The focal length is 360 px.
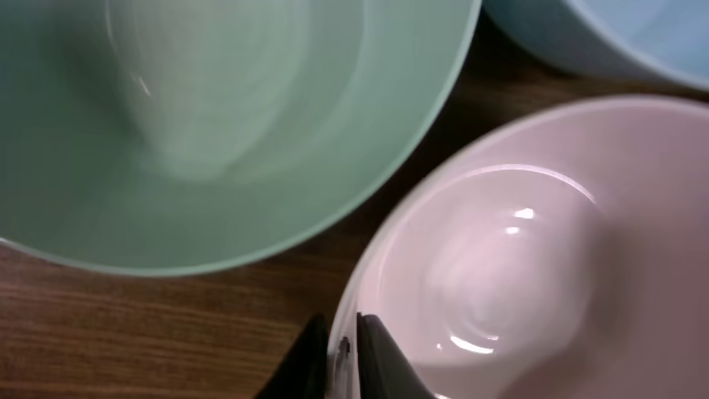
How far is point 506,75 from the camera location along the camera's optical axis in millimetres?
113

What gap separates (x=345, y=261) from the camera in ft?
0.390

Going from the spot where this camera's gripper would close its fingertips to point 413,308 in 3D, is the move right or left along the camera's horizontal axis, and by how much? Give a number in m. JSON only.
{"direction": "right", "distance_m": 0.021}

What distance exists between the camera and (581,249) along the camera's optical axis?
12.1cm

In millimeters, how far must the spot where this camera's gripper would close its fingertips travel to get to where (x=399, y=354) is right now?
27

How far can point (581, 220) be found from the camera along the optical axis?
0.119 m

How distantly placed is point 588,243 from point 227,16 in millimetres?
135

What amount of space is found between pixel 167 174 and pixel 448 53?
0.087 m

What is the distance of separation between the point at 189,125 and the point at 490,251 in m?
0.103

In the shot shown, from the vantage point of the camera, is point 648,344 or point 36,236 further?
point 648,344

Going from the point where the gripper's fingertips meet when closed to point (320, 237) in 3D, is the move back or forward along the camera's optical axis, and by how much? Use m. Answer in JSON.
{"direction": "forward", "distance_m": 0.022}

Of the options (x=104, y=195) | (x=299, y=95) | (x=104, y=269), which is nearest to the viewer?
(x=104, y=269)

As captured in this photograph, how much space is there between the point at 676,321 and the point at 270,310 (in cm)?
12.7

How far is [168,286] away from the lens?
4.57 inches

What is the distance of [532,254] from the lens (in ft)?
0.396

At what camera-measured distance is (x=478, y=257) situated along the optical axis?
0.119 metres

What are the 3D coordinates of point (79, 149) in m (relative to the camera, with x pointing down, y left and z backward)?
(-0.013, 0.072, -0.094)

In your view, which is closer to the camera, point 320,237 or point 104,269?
point 104,269

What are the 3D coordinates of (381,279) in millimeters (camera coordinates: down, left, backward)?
(26, -10, -115)

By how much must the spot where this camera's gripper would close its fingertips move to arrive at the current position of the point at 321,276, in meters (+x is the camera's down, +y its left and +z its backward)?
(-0.009, 0.010, -0.024)

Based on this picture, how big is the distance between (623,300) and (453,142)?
0.078 m

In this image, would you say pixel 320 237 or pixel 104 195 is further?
pixel 320 237

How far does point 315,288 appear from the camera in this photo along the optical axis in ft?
0.393

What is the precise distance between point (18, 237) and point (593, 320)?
0.523 feet

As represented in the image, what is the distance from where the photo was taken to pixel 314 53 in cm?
10.6

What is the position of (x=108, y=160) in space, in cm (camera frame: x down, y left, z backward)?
(-1.1, 6.7, -9.9)

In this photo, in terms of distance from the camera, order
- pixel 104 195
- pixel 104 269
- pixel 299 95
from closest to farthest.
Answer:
1. pixel 104 269
2. pixel 104 195
3. pixel 299 95
